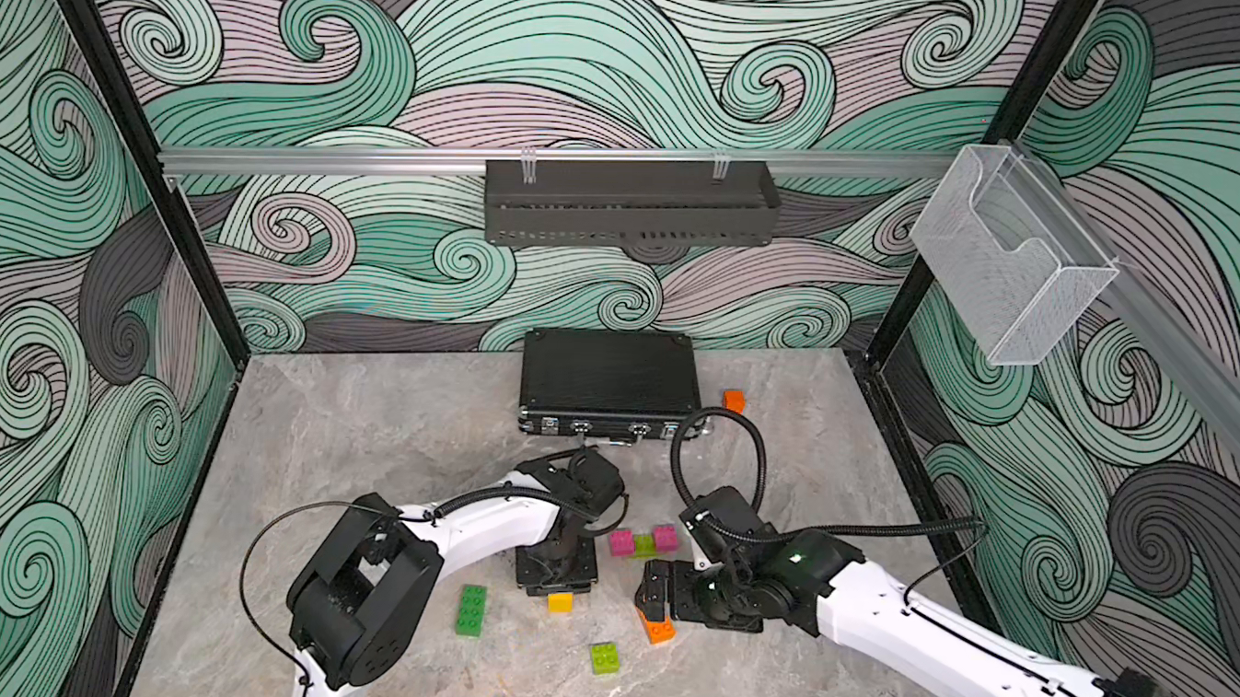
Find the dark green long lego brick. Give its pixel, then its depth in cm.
(473, 605), 91.1 cm
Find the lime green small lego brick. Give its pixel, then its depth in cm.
(604, 657), 86.3 cm
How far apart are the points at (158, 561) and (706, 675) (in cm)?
81.1
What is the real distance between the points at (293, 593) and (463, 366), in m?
0.723
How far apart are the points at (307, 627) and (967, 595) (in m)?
0.918
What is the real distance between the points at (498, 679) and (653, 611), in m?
0.247
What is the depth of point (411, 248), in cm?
111.6
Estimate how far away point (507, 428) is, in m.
1.131
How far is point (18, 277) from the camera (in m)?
0.736
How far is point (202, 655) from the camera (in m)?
0.888
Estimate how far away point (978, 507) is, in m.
1.013
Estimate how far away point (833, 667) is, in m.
0.873
